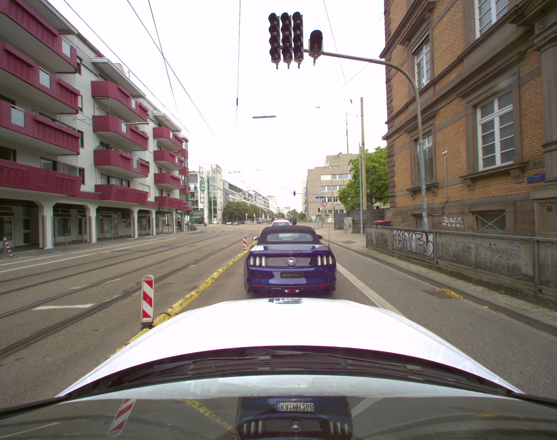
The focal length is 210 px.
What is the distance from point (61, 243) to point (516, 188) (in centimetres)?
2813

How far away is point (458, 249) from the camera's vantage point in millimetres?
4706

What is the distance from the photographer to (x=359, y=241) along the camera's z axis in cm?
1210

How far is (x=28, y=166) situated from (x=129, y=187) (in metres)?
9.92

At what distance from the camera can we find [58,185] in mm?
12779

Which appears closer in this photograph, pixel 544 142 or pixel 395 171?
pixel 544 142

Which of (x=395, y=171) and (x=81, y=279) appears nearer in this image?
(x=81, y=279)

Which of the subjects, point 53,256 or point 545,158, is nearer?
point 545,158

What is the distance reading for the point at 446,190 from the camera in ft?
27.4

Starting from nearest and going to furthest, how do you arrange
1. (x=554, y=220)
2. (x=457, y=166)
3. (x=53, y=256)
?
(x=554, y=220)
(x=457, y=166)
(x=53, y=256)

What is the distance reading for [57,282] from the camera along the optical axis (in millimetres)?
5524

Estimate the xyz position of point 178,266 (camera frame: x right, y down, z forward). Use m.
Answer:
(-3.53, 1.59, 7.06)

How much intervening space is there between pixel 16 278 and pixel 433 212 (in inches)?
578

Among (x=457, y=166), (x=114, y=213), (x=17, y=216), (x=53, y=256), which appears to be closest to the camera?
(x=457, y=166)

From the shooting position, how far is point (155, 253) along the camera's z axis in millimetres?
10516

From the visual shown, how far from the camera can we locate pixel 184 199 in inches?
1275

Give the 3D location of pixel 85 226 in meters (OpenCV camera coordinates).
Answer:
(-18.86, 0.76, 19.95)

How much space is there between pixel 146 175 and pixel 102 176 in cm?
345

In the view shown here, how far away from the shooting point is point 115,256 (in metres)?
9.92

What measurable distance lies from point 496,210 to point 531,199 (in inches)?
46.8

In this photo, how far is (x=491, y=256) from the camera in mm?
3987

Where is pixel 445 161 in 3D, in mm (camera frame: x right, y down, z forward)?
(6544, -2258, 8363)

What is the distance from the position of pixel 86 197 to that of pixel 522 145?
23445 mm
